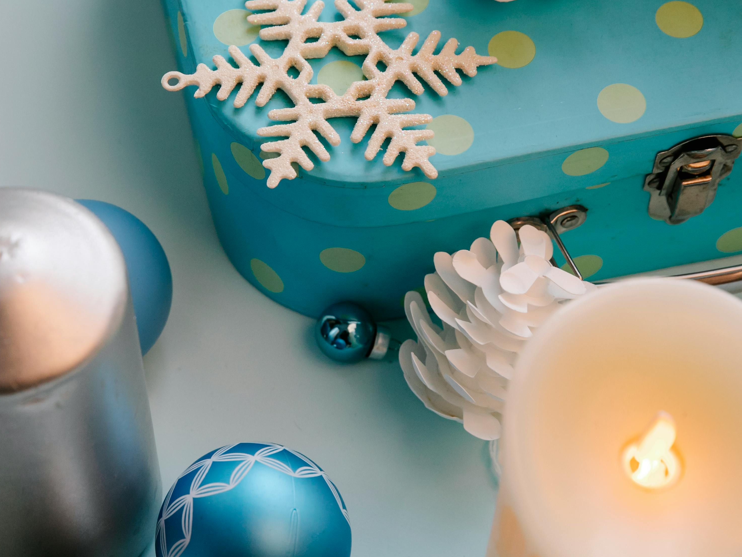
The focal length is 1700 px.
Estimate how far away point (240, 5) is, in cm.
58.9
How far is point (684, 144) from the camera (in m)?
0.58
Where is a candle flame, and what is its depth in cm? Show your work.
Location: (653, 456)
Edges: (644, 488), (665, 413)
Size in the image = √((665 − 644)² + (488 − 413)²) = 78 px
Real size ≈ 2.0 cm
Distance = focal length × real size ÷ size in the image = 1700 × 2.0 ÷ 78 = 43.6 cm
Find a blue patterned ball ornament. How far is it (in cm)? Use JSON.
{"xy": [253, 542], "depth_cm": 50.0}
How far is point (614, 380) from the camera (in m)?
0.43
